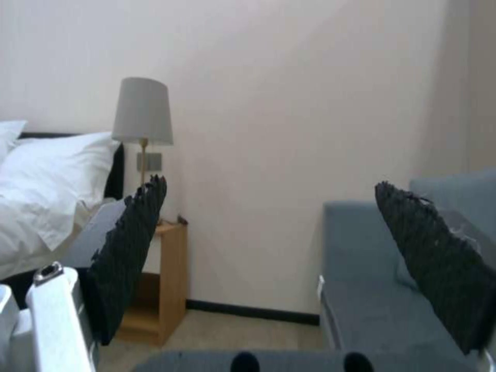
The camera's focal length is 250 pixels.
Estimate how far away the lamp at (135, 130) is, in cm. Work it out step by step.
Real size ≈ 30.0 cm
Edge pixels: (112, 133), (171, 128)
Size in the image = √((171 - 112)² + (133 - 128)²) = 59 px
Distance = focal length · real size / size in the image = 250 · 30.0 / 59 = 127.1 cm
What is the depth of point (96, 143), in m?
1.55
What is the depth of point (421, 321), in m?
0.83
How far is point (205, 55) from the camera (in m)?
1.59
